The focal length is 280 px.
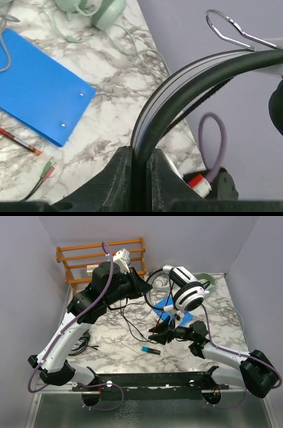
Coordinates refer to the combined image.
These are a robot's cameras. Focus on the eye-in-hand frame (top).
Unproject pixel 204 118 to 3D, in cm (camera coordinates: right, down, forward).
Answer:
(20.0, 4.0, 85.5)

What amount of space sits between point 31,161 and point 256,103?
574 millimetres

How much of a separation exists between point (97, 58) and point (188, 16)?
0.306 metres

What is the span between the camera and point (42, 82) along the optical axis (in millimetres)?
596

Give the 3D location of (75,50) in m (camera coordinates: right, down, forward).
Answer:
(-0.162, -0.137, 0.690)

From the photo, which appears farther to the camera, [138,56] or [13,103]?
[138,56]

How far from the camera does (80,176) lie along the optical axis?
597 millimetres

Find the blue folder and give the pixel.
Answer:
(26, 87)

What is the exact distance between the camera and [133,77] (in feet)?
2.572

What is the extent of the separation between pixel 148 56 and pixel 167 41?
0.099m

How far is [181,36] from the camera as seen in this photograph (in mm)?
853

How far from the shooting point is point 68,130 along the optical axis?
23.25 inches

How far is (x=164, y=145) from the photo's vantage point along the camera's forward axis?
779 mm

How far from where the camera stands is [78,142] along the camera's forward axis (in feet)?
2.029

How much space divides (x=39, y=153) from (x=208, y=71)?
0.504 meters

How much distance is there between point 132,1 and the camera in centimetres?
87.9

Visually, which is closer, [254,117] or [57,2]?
[57,2]

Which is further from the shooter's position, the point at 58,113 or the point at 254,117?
the point at 254,117
